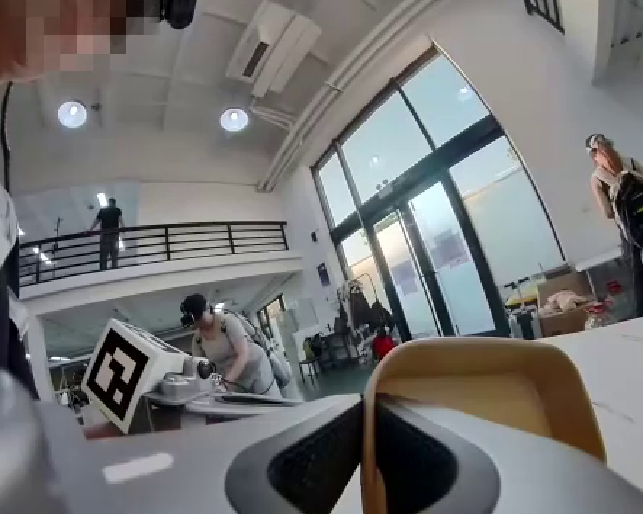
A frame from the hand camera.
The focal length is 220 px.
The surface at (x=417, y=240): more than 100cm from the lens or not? Yes
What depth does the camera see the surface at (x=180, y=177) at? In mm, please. 4495mm
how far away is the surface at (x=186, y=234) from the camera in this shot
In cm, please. 427.7cm
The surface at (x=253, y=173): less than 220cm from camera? No
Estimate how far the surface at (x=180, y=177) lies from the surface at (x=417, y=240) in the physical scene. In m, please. 4.891m
